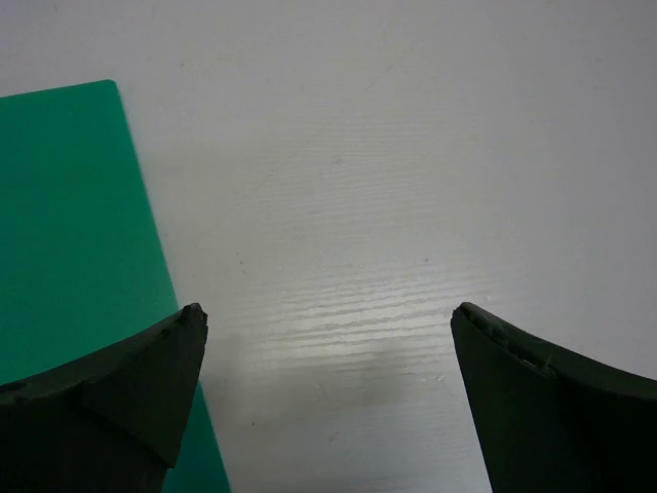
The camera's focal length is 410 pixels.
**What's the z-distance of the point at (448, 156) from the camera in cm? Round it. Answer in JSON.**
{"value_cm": 24}

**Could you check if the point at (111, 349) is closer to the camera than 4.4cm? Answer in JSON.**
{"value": false}

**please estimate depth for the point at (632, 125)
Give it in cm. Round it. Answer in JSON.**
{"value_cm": 26}

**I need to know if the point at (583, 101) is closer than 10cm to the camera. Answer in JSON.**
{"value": false}

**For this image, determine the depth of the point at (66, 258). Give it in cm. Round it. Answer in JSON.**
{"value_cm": 20}

